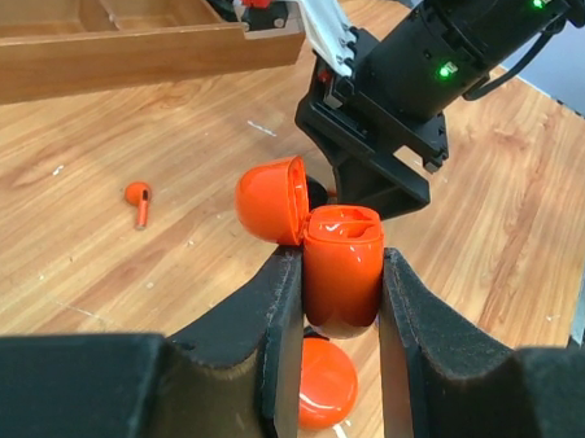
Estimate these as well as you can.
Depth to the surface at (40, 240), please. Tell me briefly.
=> Looks like 0.307 metres.
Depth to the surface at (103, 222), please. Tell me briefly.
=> Looks like 0.326 metres.
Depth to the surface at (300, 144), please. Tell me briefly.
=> Looks like 0.425 metres.
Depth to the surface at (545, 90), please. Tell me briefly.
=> Looks like 0.715 metres.
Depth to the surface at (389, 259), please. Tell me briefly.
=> Looks like 0.128 metres.
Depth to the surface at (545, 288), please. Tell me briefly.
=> Looks like 0.399 metres.
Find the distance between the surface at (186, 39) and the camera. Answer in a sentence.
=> The camera is 0.402 metres from the surface at (186, 39).
